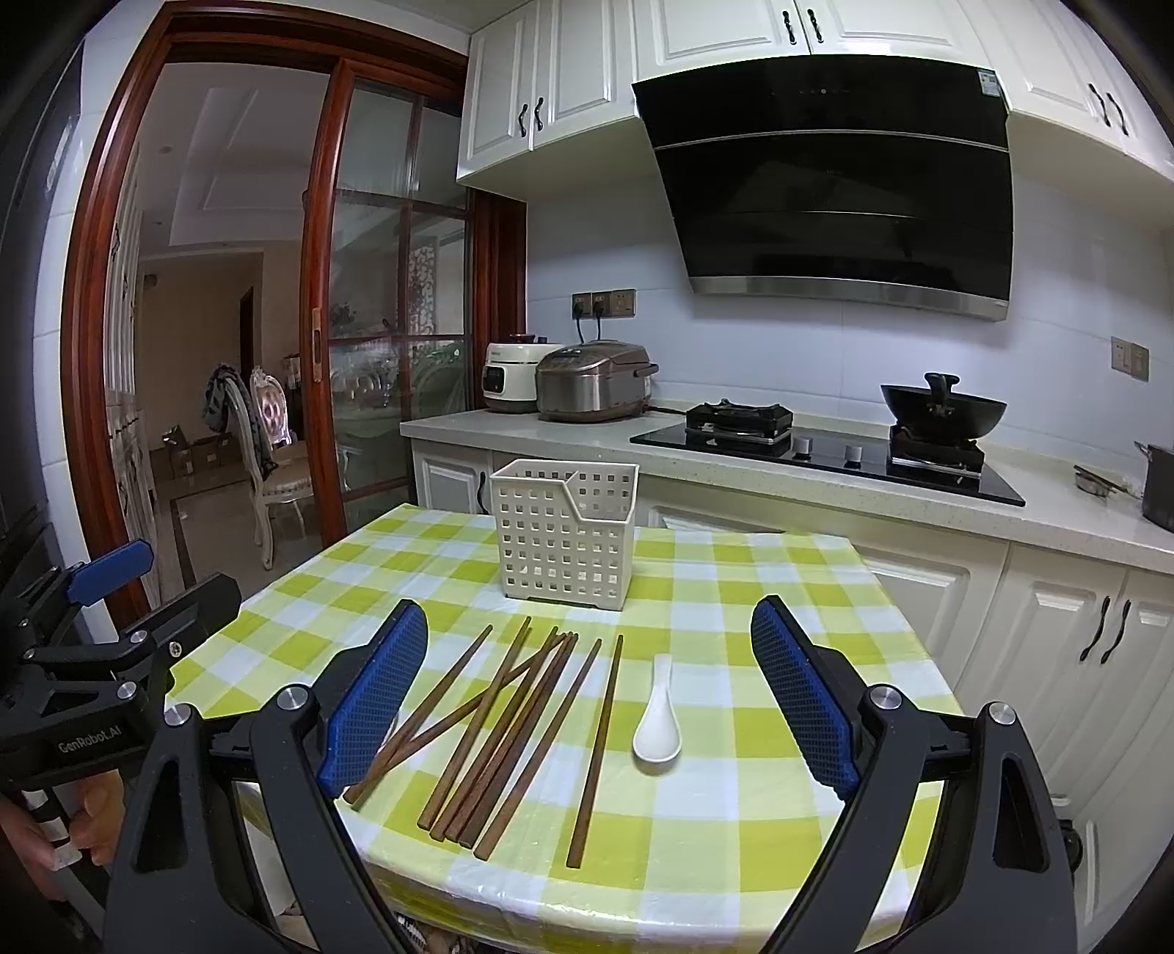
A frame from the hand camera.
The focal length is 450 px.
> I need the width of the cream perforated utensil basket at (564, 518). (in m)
about 0.148 meters
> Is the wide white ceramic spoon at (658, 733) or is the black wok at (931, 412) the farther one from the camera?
the black wok
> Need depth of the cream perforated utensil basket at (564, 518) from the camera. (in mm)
about 467 millimeters
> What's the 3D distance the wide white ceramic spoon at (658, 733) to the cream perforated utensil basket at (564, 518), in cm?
about 23.9 centimeters
